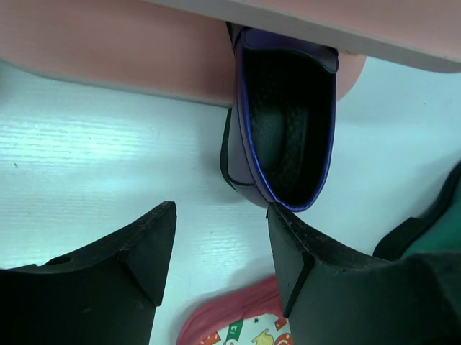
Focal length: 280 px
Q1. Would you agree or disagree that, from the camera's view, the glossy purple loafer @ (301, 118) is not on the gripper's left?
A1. Agree

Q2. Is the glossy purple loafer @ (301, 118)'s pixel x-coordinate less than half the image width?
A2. No

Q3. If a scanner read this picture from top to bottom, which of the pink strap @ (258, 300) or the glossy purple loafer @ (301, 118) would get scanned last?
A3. The pink strap

